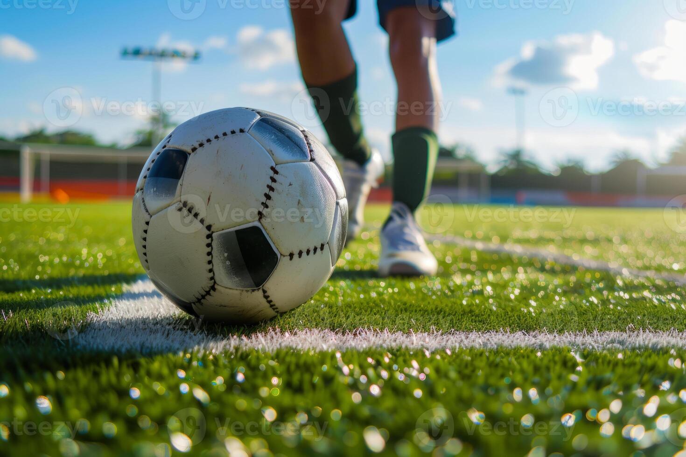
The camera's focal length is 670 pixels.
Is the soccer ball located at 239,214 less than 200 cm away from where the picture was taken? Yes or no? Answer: yes
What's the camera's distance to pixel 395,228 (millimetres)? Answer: 1090
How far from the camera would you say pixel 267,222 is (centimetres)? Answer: 75.2
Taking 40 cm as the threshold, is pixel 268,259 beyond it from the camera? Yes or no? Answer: yes
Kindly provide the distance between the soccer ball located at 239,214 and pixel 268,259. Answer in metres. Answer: 0.059
